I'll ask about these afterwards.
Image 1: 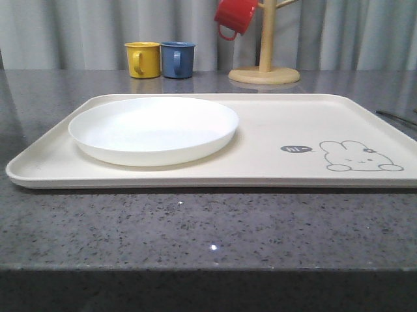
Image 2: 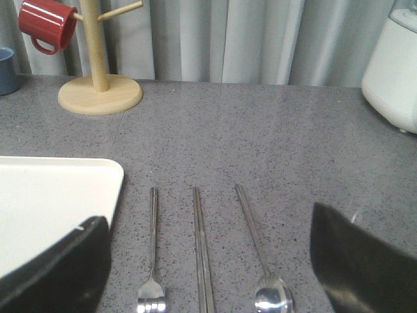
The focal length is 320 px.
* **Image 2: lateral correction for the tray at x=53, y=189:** left
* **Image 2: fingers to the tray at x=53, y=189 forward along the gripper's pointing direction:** 25.8 cm
